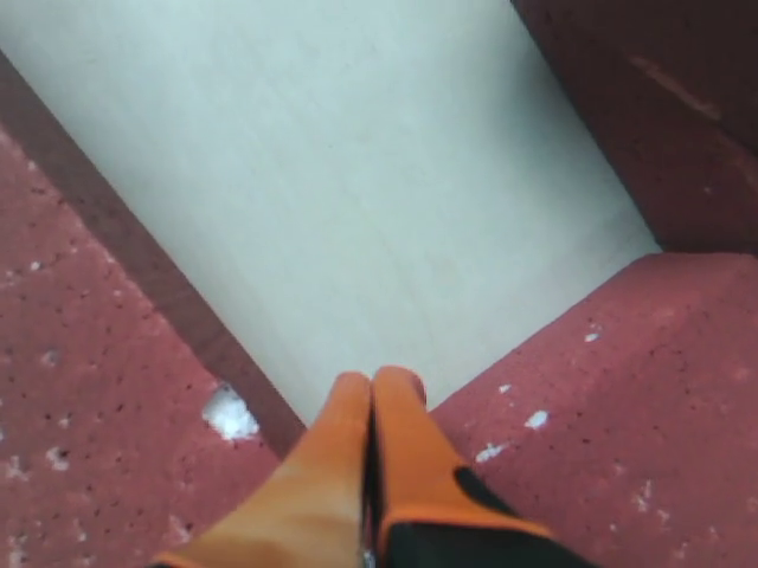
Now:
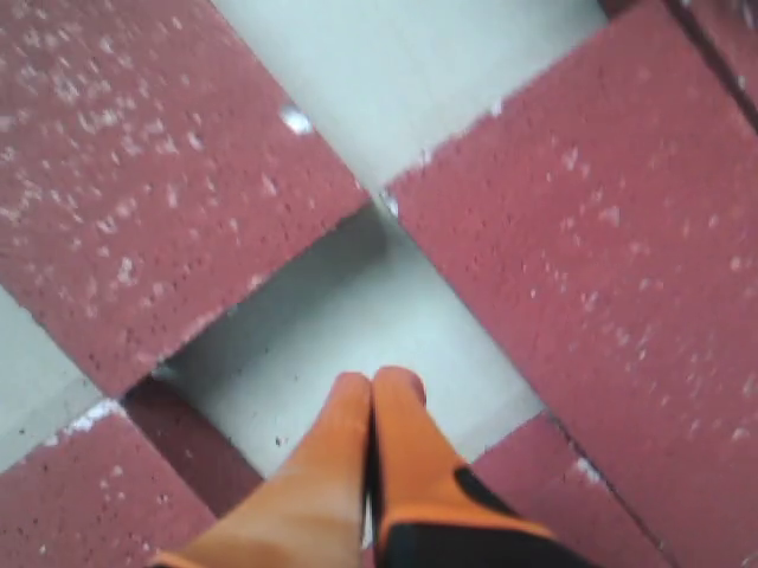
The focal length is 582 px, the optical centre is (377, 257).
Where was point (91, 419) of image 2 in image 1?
out of view
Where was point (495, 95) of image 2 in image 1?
[511, 330]
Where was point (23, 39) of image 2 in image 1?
out of view
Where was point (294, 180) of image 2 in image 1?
hidden
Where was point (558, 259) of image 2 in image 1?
out of view
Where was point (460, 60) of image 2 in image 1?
[465, 284]
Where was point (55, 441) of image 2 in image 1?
out of view
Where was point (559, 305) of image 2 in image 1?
out of view
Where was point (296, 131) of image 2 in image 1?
[232, 444]
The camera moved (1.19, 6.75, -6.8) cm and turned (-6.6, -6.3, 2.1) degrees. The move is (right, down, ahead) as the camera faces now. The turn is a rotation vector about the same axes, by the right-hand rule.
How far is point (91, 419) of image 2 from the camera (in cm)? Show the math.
In image 1: out of view, so can't triangulate
Estimated depth ~ 21.1 cm
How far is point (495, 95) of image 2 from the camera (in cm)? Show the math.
In image 1: (511, 330)
Lens distortion: small
Corrected for the turn = (511, 330) rotated by (6.6, 6.3, -2.1) degrees = (581, 258)
Parallax in y = 258 - 95 = 163 px
Pixels from centre = 258 - 257 = 1 px
Depth = (focal length * move down - pixels from centre * move ahead) / parallax = (582 * 6.75 - 1 * (-6.8)) / 163 = (3928.5 - (-6.8)) / 163 = 3935.3 / 163 = 24.1 cm
